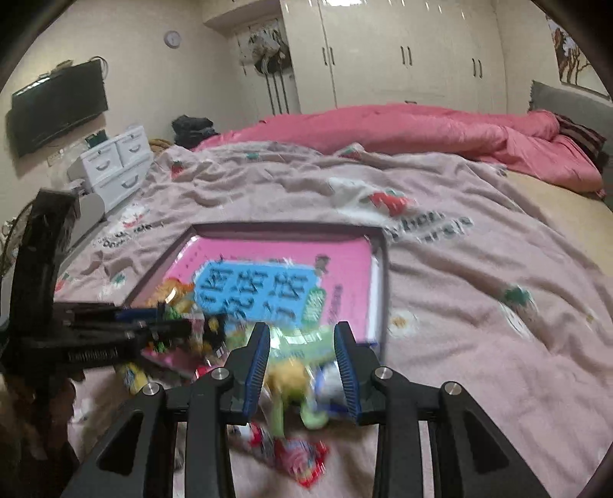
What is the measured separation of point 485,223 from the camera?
0.270m

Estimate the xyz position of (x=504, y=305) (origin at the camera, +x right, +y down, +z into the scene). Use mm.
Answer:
(217, 41, 183)

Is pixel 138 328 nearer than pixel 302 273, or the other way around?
pixel 138 328

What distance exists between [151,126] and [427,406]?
7.749 feet

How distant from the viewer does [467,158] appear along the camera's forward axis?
56.7 centimetres

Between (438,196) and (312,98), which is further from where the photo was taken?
(312,98)

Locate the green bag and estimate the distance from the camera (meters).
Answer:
[307, 345], 0.175 meters

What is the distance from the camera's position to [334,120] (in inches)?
25.89

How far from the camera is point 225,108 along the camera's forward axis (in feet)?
7.828

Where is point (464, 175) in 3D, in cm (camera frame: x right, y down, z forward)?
(33.6, -19.5, 38.1)

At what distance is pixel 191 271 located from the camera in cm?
31.0

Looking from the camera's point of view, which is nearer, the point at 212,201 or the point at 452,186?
the point at 452,186

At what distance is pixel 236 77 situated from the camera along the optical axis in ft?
7.900

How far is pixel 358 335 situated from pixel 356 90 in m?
2.577

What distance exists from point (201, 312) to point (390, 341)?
0.615 ft

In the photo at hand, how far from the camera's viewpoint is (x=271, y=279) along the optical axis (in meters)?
0.277

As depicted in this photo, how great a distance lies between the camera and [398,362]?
0.579 ft

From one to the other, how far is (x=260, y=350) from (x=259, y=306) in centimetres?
15.0
